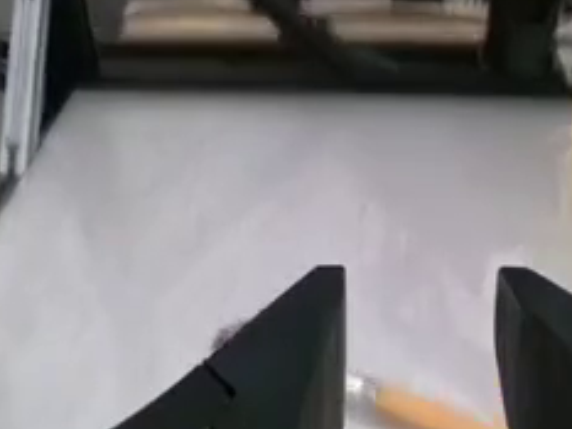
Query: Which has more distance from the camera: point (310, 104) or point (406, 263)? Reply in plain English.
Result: Between point (406, 263) and point (310, 104), the object deeper in the scene is point (310, 104).
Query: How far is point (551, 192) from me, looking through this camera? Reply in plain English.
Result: Along the camera's viewing axis, point (551, 192) is 52.0 cm out.
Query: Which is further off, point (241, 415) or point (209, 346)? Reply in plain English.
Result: Checking point (241, 415) against point (209, 346), the farther from the camera turns out to be point (209, 346).
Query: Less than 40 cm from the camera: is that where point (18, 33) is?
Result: Nope.
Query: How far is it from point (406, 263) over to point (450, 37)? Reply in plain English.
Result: The straight-line distance between point (406, 263) and point (450, 37) is 26.6 cm.
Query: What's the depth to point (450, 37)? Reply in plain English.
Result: From the viewpoint of this photo, point (450, 37) is 65.9 cm away.
